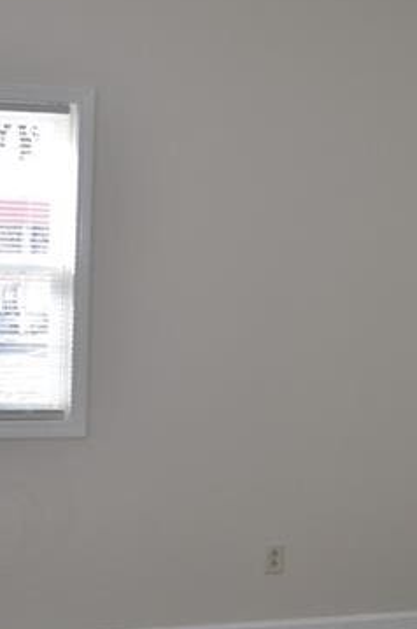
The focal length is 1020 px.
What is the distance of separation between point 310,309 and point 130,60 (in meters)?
1.12

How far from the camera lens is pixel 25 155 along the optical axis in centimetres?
353

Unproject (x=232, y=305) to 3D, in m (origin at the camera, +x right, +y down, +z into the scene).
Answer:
(0.09, -0.03, 3.75)

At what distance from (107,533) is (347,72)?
6.28ft

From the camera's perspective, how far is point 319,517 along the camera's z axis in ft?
12.8

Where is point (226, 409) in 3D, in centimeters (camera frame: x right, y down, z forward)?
(7, 35, 377)

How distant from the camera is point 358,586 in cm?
396

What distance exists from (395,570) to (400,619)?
0.20 m

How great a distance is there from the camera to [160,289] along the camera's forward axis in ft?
12.1

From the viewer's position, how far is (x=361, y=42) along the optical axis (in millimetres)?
3783

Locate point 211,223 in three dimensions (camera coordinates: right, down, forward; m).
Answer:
(0.01, -0.33, 3.71)

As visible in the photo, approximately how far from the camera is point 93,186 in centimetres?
359

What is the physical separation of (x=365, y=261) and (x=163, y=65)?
3.43ft

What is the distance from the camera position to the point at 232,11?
3662mm

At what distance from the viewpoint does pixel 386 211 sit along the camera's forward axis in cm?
386

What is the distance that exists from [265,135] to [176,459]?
1.23m

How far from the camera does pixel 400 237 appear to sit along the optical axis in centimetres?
388

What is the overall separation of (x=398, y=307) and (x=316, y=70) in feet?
3.11
